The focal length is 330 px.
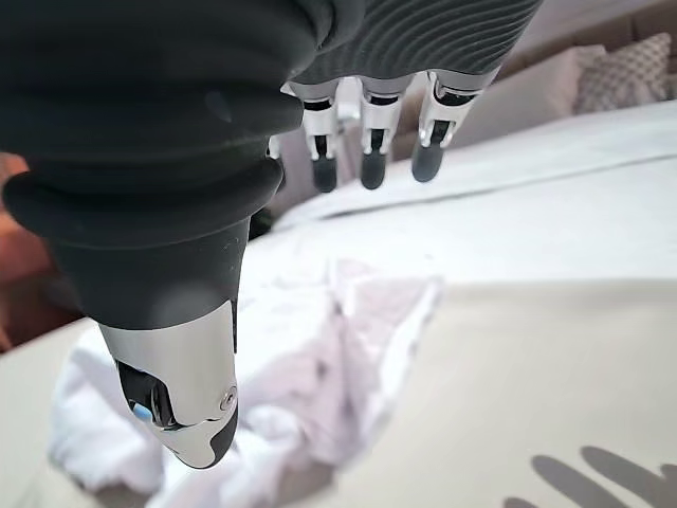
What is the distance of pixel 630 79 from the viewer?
838 millimetres

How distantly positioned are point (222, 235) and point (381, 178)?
14.2 cm

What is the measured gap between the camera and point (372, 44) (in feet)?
0.262

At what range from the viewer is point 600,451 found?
15.1 cm

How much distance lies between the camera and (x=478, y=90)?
11.6 cm

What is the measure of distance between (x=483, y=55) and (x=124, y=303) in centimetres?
10.3

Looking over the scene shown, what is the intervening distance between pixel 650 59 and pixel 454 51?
1.178 m

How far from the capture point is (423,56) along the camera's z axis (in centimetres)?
8.5

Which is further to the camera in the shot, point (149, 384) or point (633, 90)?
point (633, 90)

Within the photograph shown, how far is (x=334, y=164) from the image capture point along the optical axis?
183mm

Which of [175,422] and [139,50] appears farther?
[175,422]

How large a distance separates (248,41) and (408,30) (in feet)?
0.160

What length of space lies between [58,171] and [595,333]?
0.899 ft

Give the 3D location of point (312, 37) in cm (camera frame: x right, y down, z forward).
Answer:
(-0.2, -3.7, 5.4)

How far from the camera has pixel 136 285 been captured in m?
0.061

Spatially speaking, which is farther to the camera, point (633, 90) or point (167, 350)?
point (633, 90)

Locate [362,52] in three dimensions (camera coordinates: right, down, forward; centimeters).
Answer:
(1.0, -5.3, 8.2)

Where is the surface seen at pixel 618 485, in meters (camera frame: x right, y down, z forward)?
(0.123, 0.089, 0.136)

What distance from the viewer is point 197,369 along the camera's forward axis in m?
0.075

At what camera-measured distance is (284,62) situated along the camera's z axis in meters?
0.052

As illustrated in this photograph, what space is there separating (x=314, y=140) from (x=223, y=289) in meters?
0.120

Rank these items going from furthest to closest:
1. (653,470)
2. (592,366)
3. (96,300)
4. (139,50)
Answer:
(592,366)
(653,470)
(96,300)
(139,50)

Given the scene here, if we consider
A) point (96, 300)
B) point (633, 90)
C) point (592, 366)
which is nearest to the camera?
point (96, 300)
